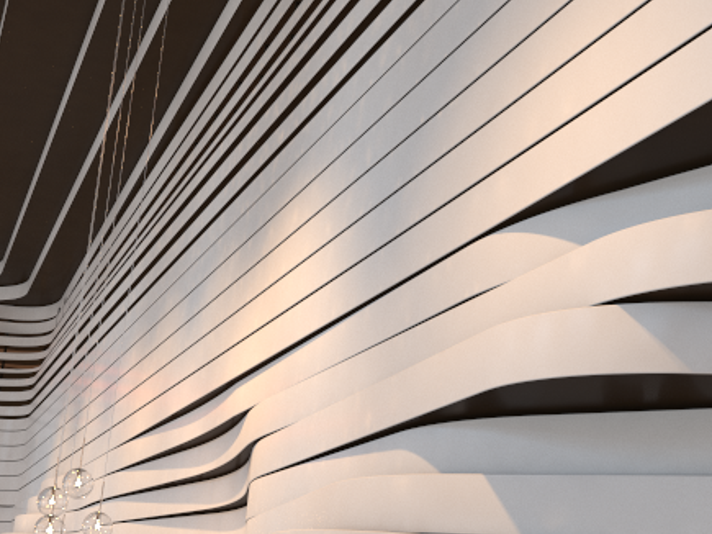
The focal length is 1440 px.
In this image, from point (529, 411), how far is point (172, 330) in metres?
4.97

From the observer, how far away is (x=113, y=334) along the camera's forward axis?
11111 mm

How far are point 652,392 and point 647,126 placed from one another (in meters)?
0.65

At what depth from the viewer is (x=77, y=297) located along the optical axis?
588 inches

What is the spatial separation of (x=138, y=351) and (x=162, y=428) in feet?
4.09

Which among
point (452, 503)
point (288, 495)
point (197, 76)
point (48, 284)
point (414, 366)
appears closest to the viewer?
point (452, 503)

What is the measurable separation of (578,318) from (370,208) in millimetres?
1932

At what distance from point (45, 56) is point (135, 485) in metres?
3.51

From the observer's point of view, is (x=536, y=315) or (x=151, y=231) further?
(x=151, y=231)

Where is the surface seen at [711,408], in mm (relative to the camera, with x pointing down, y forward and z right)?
(357, 3659, 884)

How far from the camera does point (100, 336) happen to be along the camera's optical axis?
11.8 metres

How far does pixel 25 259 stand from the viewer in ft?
53.1

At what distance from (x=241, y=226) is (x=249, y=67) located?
1.37 metres

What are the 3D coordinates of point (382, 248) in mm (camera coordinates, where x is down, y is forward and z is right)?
(-64, 5226, 91)

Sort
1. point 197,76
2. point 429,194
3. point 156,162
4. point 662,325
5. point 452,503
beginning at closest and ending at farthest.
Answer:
point 662,325
point 452,503
point 429,194
point 197,76
point 156,162

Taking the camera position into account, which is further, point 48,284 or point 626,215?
point 48,284

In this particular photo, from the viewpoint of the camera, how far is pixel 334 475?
16.8ft

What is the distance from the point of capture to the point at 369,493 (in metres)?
4.26

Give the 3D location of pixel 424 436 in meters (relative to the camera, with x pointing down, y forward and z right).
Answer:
(0.51, 4.37, 0.21)

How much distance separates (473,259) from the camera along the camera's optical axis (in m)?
4.34

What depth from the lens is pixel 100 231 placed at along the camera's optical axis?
13888mm

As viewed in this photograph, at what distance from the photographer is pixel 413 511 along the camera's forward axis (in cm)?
408
